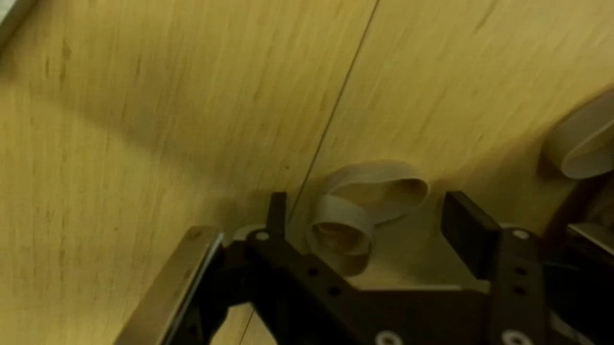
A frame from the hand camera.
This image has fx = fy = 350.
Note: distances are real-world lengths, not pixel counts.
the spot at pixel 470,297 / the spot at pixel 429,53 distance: 8.9 cm.
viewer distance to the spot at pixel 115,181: 16.2 cm.
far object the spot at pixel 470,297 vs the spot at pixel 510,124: The spot at pixel 510,124.
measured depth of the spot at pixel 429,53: 13.5 cm.
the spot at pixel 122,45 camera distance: 13.2 cm.
